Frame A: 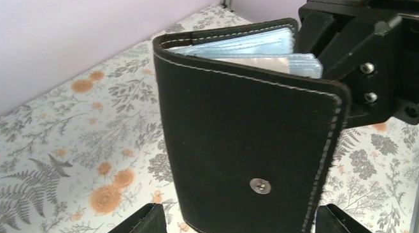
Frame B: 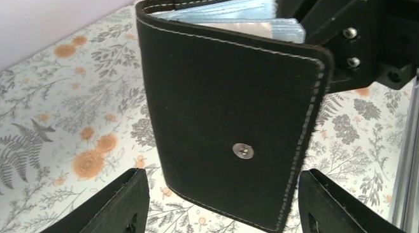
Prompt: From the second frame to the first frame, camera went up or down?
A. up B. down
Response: A

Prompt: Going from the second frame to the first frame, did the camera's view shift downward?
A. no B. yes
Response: A

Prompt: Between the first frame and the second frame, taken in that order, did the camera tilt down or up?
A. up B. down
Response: B

